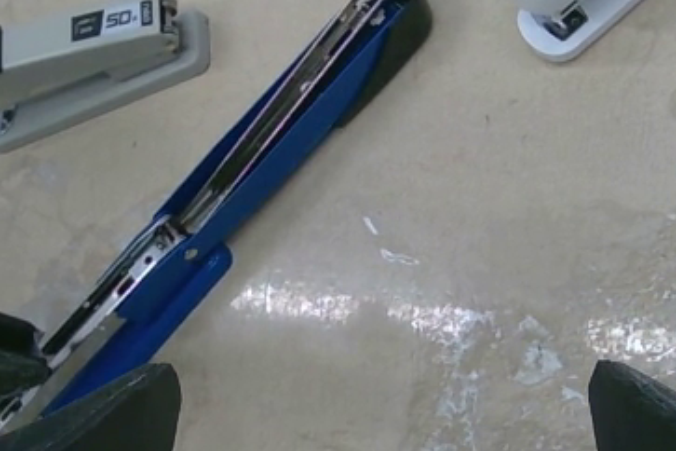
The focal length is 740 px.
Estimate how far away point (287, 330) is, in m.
0.31
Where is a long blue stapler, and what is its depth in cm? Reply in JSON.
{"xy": [175, 259], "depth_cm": 30.8}
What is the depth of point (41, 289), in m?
0.37
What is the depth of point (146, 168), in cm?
35.4
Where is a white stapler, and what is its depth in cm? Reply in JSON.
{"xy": [43, 75], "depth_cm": 34.4}
